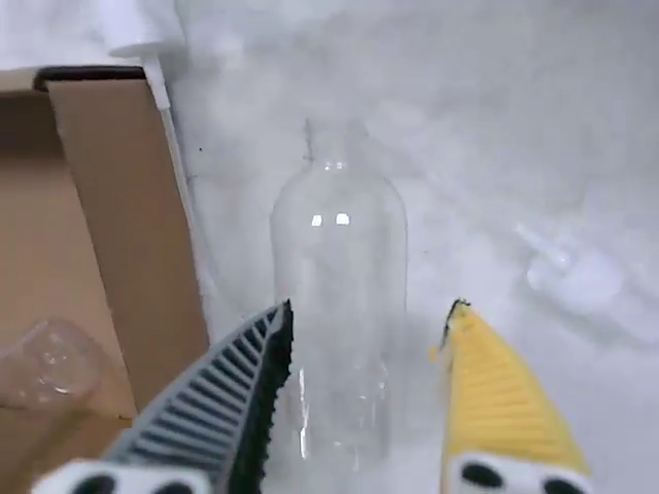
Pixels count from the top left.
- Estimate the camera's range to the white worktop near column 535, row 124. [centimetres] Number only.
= 14.6
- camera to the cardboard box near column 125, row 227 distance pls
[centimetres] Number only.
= 14.6
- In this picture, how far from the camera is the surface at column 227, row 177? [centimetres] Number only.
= 17.2
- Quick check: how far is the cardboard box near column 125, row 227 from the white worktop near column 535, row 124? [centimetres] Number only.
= 13.2
